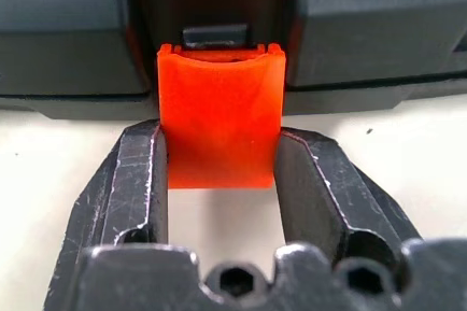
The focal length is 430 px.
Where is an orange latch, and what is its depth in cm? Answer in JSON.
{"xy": [220, 96], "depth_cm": 9.2}
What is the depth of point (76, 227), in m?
0.07
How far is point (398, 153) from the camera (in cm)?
11.7
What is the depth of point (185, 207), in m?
0.12
